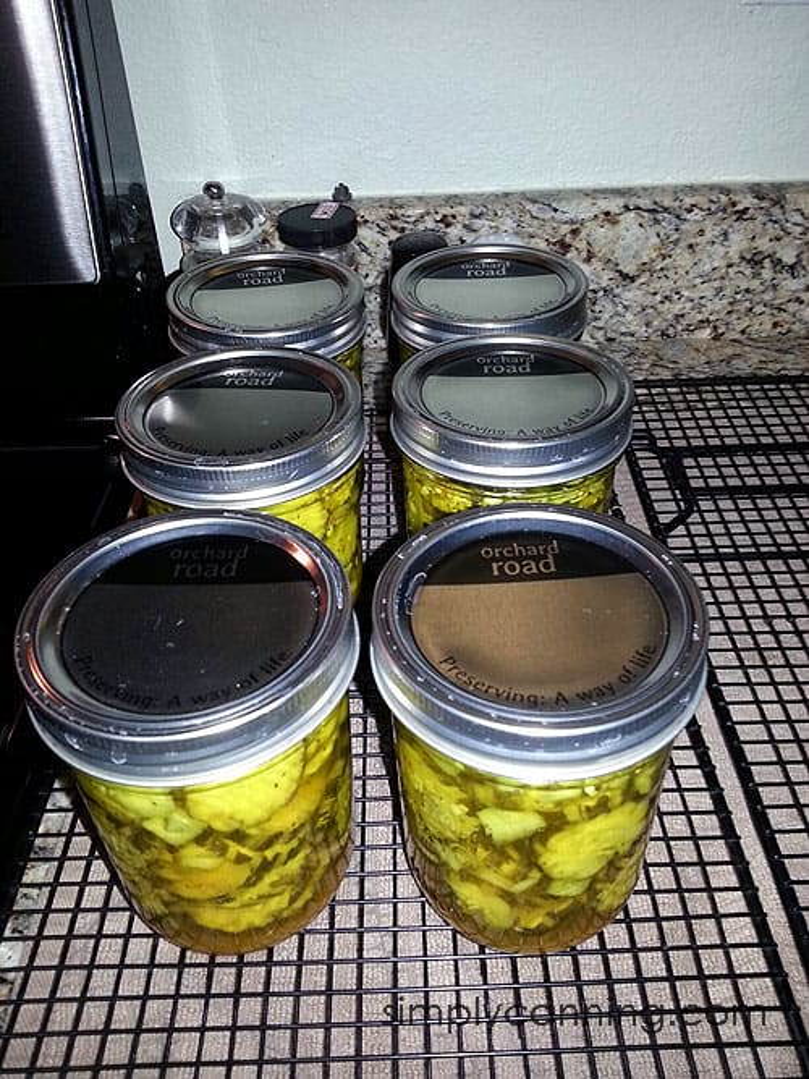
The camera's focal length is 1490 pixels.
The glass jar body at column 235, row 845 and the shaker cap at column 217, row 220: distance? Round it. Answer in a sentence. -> The straight-line distance between the glass jar body at column 235, row 845 and the shaker cap at column 217, row 220 is 0.35m.
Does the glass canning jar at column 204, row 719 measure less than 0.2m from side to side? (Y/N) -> Y.
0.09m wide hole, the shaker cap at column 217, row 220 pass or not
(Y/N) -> Y.
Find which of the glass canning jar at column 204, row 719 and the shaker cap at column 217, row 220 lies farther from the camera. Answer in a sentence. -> Between the shaker cap at column 217, row 220 and the glass canning jar at column 204, row 719, the one that lies farther from the camera is the shaker cap.
